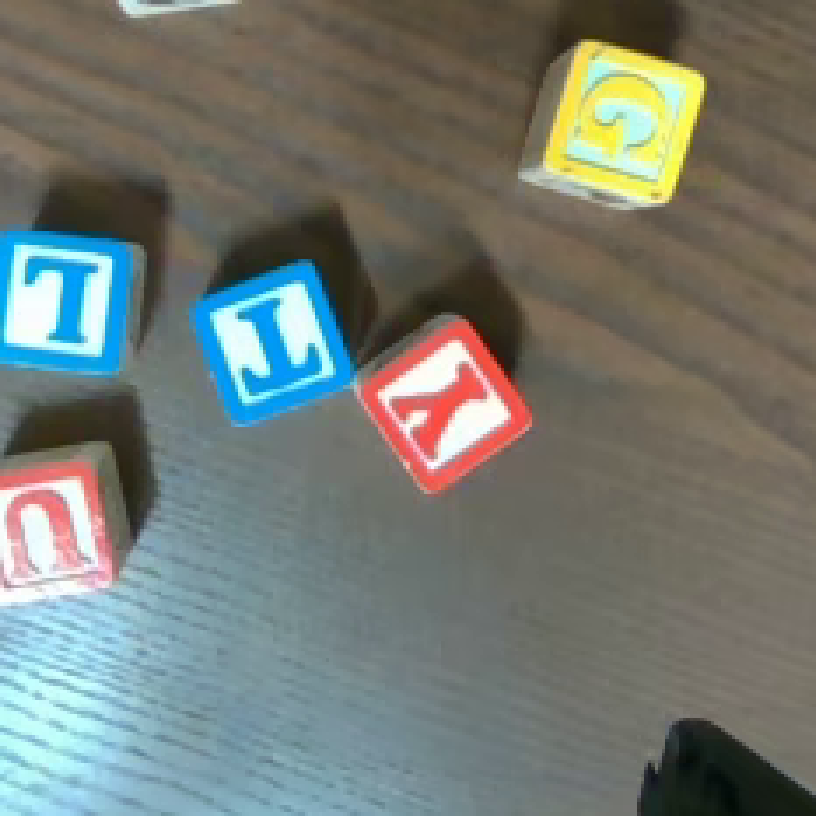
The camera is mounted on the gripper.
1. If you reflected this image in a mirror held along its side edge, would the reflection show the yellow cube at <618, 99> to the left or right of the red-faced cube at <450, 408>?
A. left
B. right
A
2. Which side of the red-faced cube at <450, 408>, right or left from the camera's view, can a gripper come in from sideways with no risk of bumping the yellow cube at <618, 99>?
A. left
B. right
A
